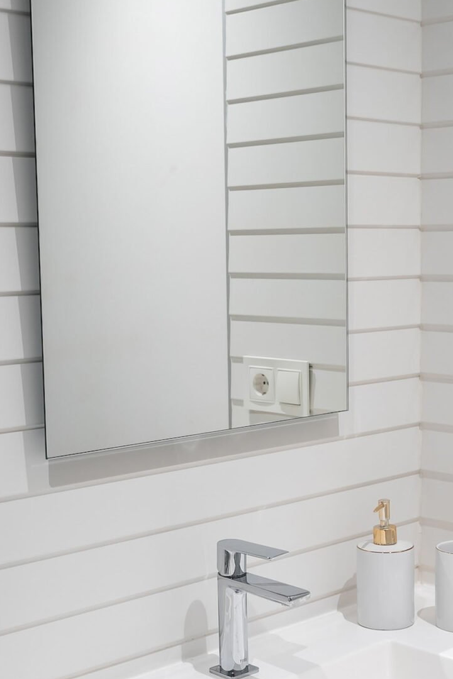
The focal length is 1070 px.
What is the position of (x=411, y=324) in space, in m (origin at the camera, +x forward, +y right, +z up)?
(1.78, 0.31, 0.03)

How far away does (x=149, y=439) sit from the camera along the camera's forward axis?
4.58 feet

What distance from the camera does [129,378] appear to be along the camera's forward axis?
138 centimetres

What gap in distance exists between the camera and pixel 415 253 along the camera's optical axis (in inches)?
70.3

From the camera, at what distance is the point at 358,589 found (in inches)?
63.1

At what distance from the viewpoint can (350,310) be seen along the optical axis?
1672 millimetres

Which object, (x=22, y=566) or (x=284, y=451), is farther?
(x=284, y=451)

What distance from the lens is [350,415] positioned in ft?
5.54

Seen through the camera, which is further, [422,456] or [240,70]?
[422,456]

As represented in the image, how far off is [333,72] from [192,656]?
34.5 inches

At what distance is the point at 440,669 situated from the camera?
147 centimetres

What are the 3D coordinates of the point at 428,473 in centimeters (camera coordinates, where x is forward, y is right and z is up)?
(180, 34, -23)

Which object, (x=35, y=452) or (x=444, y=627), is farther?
(x=444, y=627)

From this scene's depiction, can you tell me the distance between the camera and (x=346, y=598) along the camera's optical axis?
1.70 metres

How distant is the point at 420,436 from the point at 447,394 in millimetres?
95

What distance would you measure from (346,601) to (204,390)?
19.0 inches

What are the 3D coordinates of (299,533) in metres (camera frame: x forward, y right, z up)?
(1.62, 0.11, -0.30)

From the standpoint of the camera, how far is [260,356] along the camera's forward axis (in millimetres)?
1541

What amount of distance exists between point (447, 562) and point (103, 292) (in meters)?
0.66

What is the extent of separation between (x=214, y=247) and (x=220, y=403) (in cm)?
21

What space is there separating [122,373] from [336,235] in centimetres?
44
